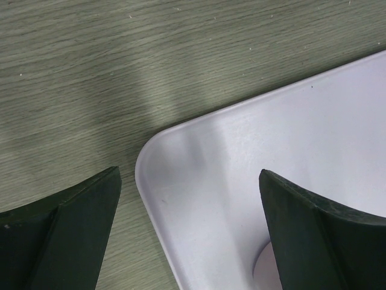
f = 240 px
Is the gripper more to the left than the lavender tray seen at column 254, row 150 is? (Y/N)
Y

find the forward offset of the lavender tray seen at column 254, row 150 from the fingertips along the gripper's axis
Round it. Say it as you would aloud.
Five centimetres

